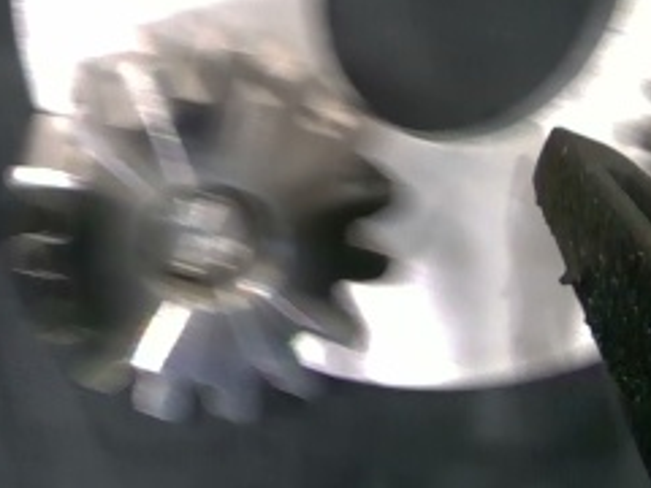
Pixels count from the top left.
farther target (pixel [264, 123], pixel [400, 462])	pixel [400, 462]
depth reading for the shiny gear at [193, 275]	4 inches
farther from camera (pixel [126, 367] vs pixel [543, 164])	pixel [543, 164]
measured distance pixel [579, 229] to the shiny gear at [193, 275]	2 inches
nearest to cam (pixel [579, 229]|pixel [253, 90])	pixel [253, 90]
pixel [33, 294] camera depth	4 inches
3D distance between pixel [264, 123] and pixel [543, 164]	2 inches
